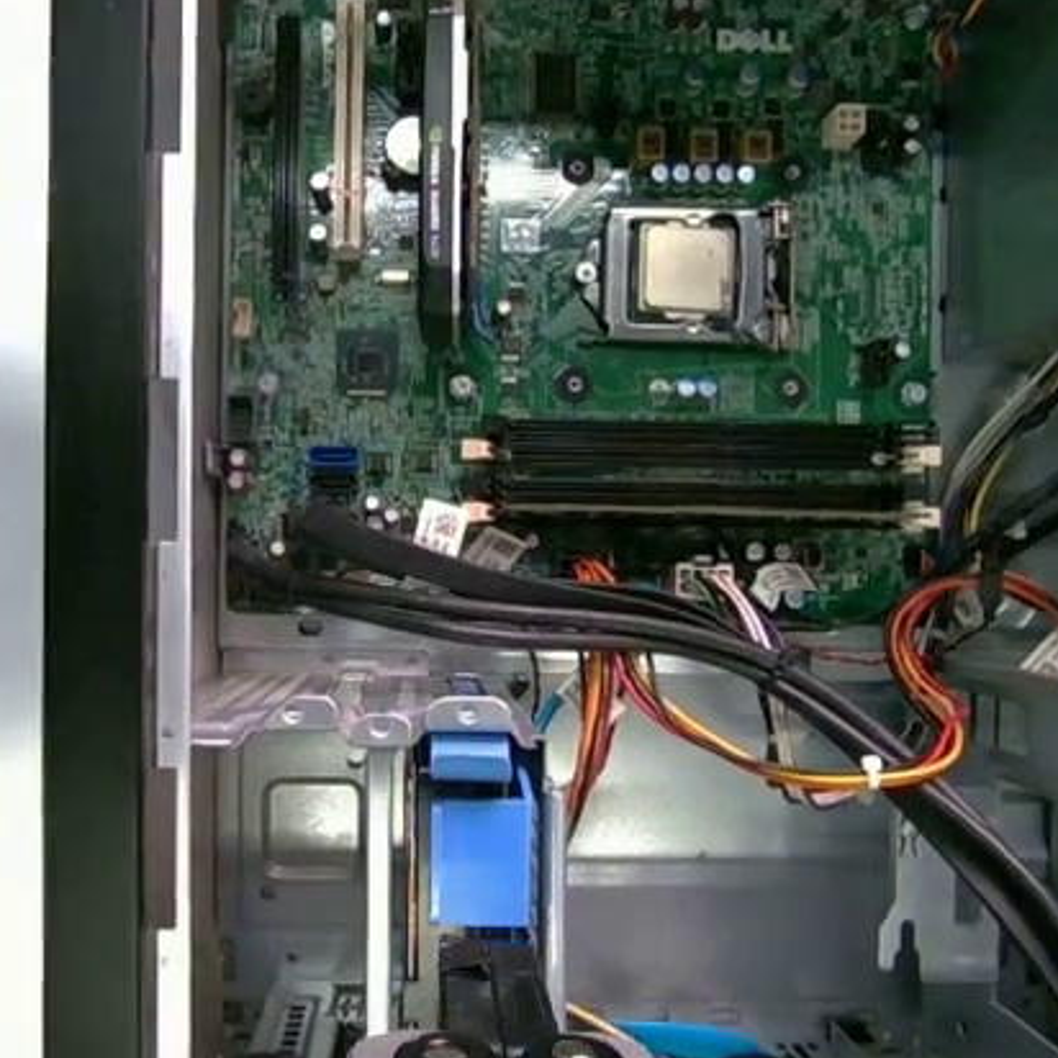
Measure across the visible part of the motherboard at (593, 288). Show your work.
True size ≈ 24.5 cm
Edge pixels: (227, 288), (930, 288)
Size in the image = 930 - 227 = 703 px
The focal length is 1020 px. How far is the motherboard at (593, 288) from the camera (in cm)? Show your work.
Distance = focal length × true size / size in the image = 1020 × 24.5 / 703 = 35.5 cm
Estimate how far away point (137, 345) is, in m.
0.19
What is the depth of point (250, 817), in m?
0.36
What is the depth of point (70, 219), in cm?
19.1
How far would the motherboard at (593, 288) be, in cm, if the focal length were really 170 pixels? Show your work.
Distance = focal length × true size / size in the image = 170 × 24.5 / 703 = 5.9 cm
